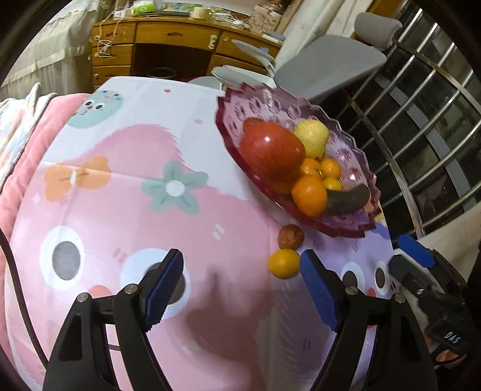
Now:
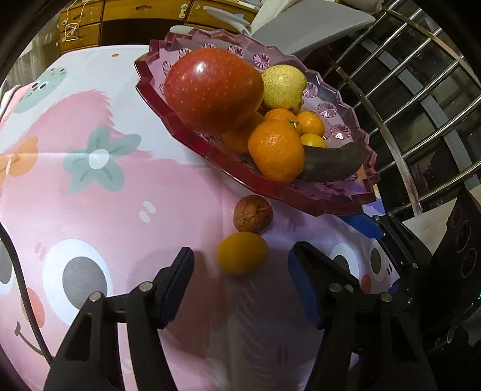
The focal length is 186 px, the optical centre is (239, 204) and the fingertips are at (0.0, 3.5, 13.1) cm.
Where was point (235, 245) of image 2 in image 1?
[279, 258]
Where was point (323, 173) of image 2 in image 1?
[339, 209]
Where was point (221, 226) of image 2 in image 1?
[269, 244]
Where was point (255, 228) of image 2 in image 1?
[293, 246]
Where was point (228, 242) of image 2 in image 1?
[274, 256]
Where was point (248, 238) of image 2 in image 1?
[289, 253]
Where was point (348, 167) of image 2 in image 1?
[356, 205]
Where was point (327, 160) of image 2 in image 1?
[342, 199]
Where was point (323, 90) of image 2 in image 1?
[341, 138]
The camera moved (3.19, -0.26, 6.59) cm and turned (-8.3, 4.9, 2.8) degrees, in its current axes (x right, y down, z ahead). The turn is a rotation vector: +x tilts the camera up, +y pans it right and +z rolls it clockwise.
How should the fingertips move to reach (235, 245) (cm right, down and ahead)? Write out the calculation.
Match in image 1: (279, 258)
Lens distortion: too large to triangulate
Depth ≈ 12.1 cm
Right of the camera = (x - centre x) × depth / focal length = (235 - 239) × 12.1 / 186 = -0.3 cm
Down from the camera = (y - centre y) × depth / focal length = (245 - 204) × 12.1 / 186 = 2.7 cm
From the fingertips = (right, down, depth) - fingertips = (-0.3, 2.7, 12.1) - (0.0, 3.5, 13.1) = (-0.3, -0.8, -1.0) cm
Between the fingers? yes
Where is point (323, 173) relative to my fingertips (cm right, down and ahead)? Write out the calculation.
Match in image 1: (339, 209)
Lens distortion: too large to triangulate
Depth ≈ 14.8 cm
Right of the camera ≈ 7.3 cm
Down from the camera ≈ -2.7 cm
From the fingertips = (right, down, depth) - fingertips = (7.3, -2.7, 14.8) - (0.0, 3.5, 13.1) = (7.3, -6.2, 1.7) cm
Between the fingers? no
